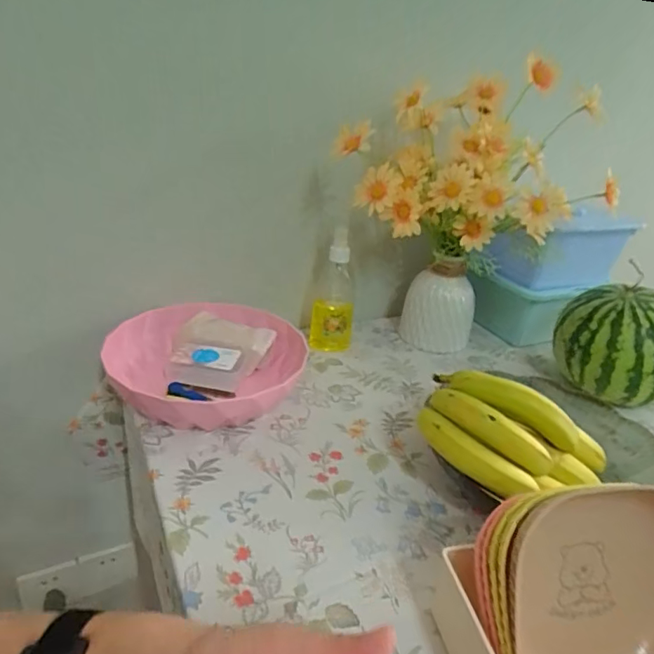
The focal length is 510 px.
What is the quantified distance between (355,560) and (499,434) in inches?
6.60

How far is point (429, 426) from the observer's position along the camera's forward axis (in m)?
0.483

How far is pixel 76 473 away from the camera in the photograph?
75.2cm

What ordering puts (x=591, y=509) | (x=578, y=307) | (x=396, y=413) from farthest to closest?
(x=578, y=307), (x=396, y=413), (x=591, y=509)

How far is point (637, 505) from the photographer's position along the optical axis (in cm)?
33.7

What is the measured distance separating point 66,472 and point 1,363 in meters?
0.191

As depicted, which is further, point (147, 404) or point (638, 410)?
point (638, 410)

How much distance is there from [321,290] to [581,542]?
1.781 feet

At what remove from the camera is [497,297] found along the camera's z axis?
78.0cm

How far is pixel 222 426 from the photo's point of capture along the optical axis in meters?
0.572

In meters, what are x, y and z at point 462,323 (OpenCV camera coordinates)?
(0.202, -0.005, 0.765)

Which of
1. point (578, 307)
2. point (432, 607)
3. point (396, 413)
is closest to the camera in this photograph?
point (432, 607)

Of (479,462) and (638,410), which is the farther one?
(638,410)

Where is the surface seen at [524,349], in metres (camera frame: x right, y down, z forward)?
(0.317, 0.037, 0.821)

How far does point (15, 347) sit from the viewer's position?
65.5 centimetres

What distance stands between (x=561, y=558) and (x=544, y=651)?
2.31 inches

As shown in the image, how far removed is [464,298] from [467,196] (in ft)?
0.565

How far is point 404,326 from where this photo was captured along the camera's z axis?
32.17 inches

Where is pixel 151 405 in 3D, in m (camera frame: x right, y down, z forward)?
(-0.181, 0.081, 0.527)

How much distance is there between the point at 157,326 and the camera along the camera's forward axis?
2.238 ft

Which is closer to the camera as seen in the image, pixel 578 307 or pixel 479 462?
pixel 479 462

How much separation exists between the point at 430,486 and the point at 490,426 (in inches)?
4.39

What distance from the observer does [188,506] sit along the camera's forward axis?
47.0 cm
